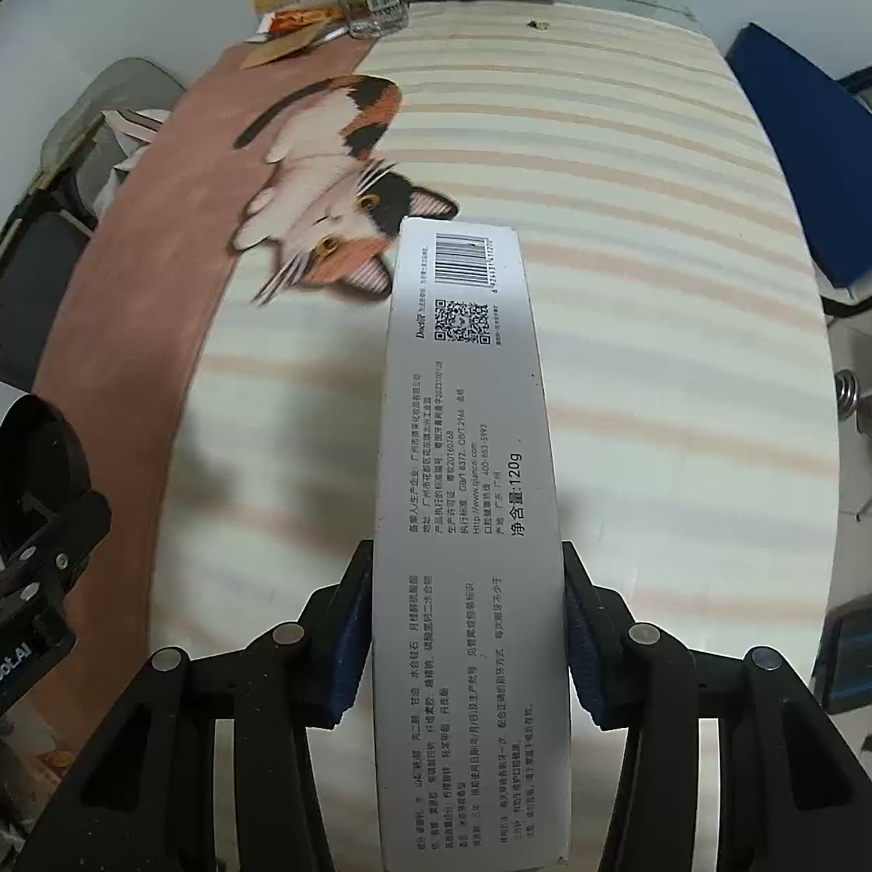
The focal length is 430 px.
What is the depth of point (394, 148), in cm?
26.8
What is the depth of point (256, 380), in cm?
23.9
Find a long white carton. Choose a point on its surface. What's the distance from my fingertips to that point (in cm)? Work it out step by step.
Where the fingertips would meet: pixel (467, 561), depth ≈ 12.9 cm
Long white carton: pixel (468, 526), depth ≈ 10.0 cm
Forward = object depth - fingertip depth = 10.0 - 12.9 = -2.9 cm
Right of the fingertips ≈ 0.0 cm
Down from the fingertips ≈ -1.7 cm
Straight-line distance = sqrt(forward^2 + right^2 + down^2) = sqrt((-2.9)^2 + 0.0^2 + (-1.7)^2) = 3.4 cm
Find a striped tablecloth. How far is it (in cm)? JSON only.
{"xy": [641, 318], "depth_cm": 22.4}
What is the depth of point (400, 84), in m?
0.288
